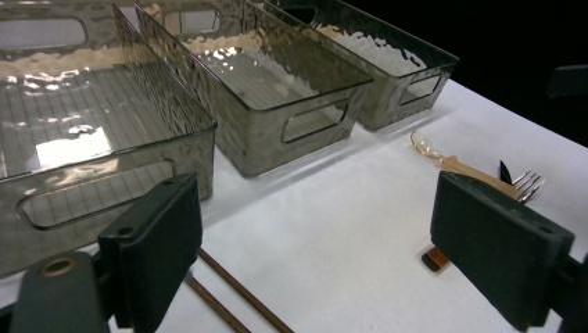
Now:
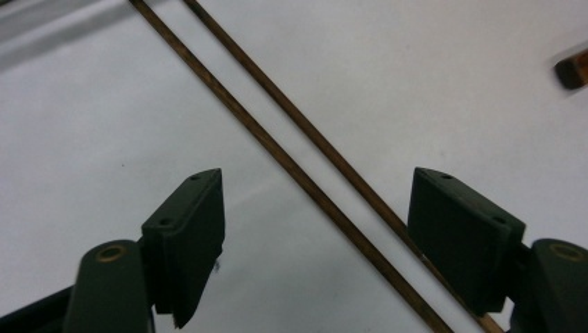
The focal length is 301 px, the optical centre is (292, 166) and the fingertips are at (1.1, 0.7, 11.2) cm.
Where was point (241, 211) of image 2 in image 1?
out of view
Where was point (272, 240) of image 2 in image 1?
out of view
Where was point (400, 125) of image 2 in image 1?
[335, 308]
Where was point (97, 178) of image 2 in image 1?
out of view
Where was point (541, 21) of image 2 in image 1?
[403, 233]
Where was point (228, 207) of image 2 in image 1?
out of view
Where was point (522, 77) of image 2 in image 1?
[405, 266]
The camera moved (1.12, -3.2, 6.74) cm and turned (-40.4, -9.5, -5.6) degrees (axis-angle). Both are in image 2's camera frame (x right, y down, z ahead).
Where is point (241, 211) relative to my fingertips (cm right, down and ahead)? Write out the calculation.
Match in image 1: out of view, so can't triangulate
Depth ≈ 13.7 cm
Right of the camera = (x − centre x) × depth ÷ focal length = (241 − 292) × 13.7 ÷ 301 = -2.3 cm
Down from the camera = (y − centre y) × depth ÷ focal length = (211 − 166) × 13.7 ÷ 301 = 2.0 cm
Offset = (right, down, depth) − fingertips = (-2.3, 2.0, 13.7) − (1.1, 0.7, 11.2) = (-3.4, 1.3, 2.5) cm
Between the fingers? no
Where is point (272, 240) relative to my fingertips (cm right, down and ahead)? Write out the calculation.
Match in image 1: out of view, so can't triangulate
Depth ≈ 13.7 cm
Right of the camera = (x − centre x) × depth ÷ focal length = (272 − 292) × 13.7 ÷ 301 = -0.9 cm
Down from the camera = (y − centre y) × depth ÷ focal length = (240 − 166) × 13.7 ÷ 301 = 3.4 cm
Offset = (right, down, depth) − fingertips = (-0.9, 3.4, 13.7) − (1.1, 0.7, 11.2) = (-2.0, 2.7, 2.5) cm
Between the fingers? no
